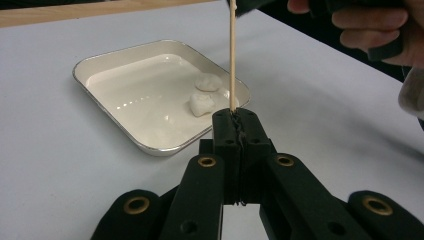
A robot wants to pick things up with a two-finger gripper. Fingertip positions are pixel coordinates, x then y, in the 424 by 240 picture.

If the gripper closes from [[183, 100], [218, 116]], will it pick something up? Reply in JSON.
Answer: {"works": true}

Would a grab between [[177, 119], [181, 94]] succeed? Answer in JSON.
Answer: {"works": false, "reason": "misses"}

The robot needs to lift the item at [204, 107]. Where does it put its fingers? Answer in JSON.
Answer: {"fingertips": [[173, 102], [227, 114]]}

